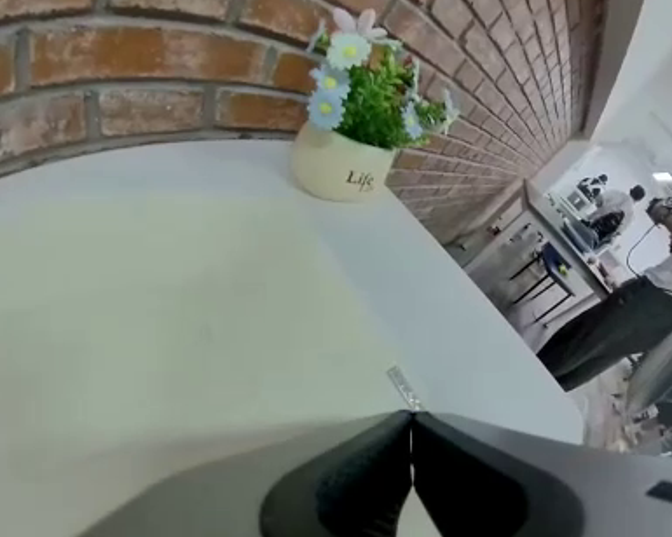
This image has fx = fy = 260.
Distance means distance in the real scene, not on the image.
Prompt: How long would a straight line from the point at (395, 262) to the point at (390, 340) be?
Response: roughly 10.6cm

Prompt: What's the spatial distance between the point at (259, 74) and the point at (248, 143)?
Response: roughly 8.7cm

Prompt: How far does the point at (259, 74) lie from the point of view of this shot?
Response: roughly 27.8cm

